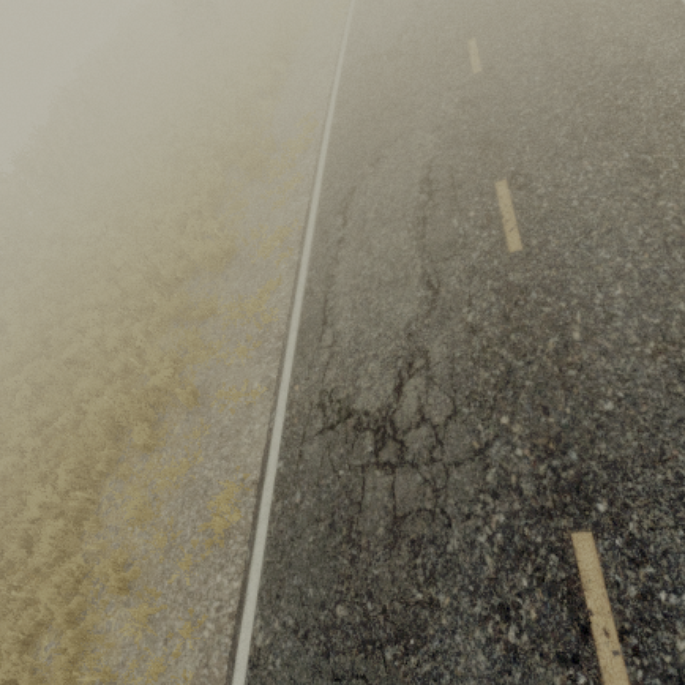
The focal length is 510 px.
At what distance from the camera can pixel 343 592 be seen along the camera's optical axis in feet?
17.2

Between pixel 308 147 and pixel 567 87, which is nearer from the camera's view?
pixel 567 87

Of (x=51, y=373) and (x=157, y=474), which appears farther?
(x=51, y=373)

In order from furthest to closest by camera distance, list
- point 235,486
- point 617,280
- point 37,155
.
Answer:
1. point 37,155
2. point 235,486
3. point 617,280

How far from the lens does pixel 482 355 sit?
21.2 ft

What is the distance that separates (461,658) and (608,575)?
4.87 ft

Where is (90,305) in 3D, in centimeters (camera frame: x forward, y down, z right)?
(1289, -91, -655)

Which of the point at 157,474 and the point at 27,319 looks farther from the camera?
the point at 27,319

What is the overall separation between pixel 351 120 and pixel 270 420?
8398 millimetres

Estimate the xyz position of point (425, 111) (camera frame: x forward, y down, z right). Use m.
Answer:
(11.23, -4.82, 1.71)

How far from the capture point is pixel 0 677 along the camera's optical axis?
240 inches

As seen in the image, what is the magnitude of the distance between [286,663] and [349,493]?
1.94m

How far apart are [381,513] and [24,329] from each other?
11527 mm

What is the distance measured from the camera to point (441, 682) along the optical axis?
4.32m

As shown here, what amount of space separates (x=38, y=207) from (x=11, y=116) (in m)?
34.8

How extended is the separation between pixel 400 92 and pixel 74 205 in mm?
13095

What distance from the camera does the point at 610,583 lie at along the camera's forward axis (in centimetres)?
432

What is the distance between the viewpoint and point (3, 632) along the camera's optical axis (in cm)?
692

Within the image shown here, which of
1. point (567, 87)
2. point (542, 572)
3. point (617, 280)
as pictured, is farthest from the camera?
point (567, 87)

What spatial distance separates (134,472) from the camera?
805 centimetres

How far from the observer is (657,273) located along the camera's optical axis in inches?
245

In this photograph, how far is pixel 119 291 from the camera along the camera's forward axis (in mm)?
11973
